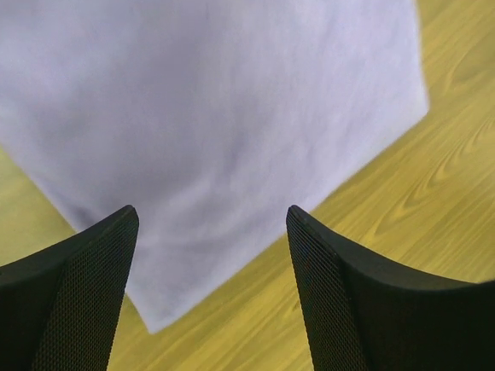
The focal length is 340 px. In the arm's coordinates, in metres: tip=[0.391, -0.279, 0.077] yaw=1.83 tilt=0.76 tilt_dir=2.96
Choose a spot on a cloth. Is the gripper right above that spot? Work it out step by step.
Cloth: pixel (209, 95)
Where the gripper would land: (178, 184)
Gap right in the image ≈ 0.020 m
Gap up in the image ≈ 0.052 m
Image right, in the arm's axes = (cos(yaw), sin(yaw)) = (cos(1.83), sin(1.83)) = (-0.256, 0.967)
Image up, in the arm's axes = (-sin(yaw), cos(yaw)) = (-0.967, -0.256)
Move = gap right · image right + gap up · image up = 0.020 · (-0.256, 0.967) + 0.052 · (-0.967, -0.256) = (-0.055, 0.006) m
Goal = tip + move = (0.391, -0.279) + (-0.055, 0.006) = (0.336, -0.273) m
Length of the move = √((-0.055)² + 0.006²) = 0.055 m
Lined up (within 0.02 m)? 0.055 ≥ 0.02, so no
